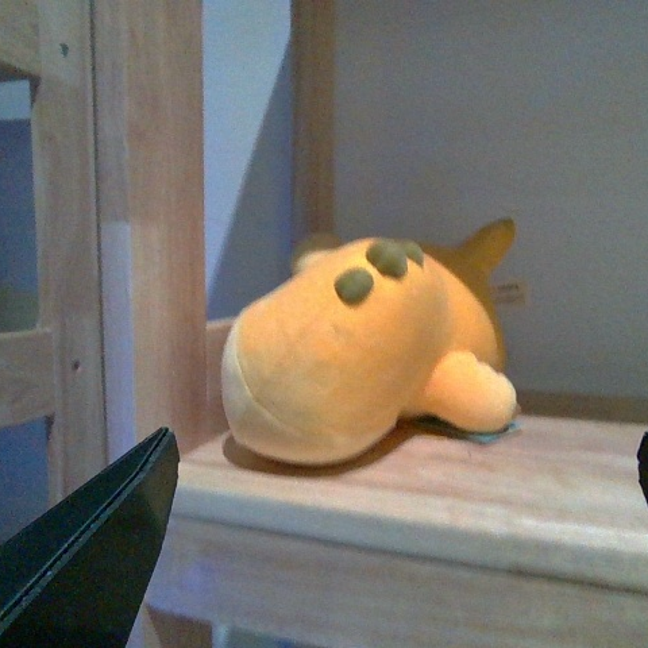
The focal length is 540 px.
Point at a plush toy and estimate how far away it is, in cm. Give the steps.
Position in the image: (380, 334)
Edges: (360, 241), (382, 437)
Size in the image = sqrt((382 - 360)**2 + (437 - 241)**2) = 197 px
Physical size ~ 10.9 cm
Depth = focal length * physical size / size in the image = 540 * 10.9 / 197 = 29.9 cm
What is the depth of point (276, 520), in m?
0.249
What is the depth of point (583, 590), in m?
0.211
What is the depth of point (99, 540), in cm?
7.4
